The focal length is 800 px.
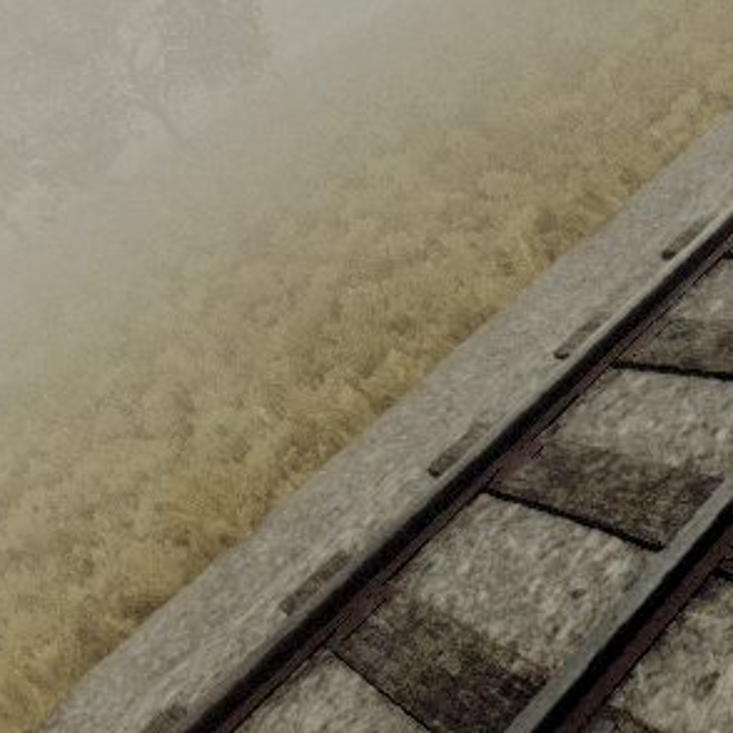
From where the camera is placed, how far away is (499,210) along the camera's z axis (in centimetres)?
898

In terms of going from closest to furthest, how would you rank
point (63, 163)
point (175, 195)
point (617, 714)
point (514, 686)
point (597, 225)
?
point (617, 714), point (514, 686), point (597, 225), point (175, 195), point (63, 163)

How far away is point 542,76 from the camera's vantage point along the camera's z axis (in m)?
13.5

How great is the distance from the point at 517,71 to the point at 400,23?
19638mm

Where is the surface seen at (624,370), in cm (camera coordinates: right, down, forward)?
(160, 4, 484)

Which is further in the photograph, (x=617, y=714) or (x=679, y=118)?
(x=679, y=118)

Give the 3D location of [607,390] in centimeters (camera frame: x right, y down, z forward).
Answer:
(147, 16, 475)

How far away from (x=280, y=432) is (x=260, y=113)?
2614cm

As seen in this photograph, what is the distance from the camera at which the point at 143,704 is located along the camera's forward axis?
14.7 ft

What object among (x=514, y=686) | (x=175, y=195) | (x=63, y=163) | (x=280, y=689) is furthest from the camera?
(x=63, y=163)

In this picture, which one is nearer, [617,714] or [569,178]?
[617,714]

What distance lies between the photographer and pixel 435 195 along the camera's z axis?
10566mm

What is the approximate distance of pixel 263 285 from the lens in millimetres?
11593

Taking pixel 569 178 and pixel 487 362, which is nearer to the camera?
pixel 487 362

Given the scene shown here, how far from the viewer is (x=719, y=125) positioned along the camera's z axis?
8004 mm

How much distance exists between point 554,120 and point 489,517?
831 centimetres

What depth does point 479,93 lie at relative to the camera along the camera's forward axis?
14944 mm

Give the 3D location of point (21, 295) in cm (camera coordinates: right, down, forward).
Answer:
(-924, -170, 2334)

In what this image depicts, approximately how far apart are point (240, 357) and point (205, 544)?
3.39 meters

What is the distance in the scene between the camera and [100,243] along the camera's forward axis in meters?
22.9

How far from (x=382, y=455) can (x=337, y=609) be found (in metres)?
1.81

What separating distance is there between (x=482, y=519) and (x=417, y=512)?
0.37 meters

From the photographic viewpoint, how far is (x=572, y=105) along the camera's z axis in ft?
36.5
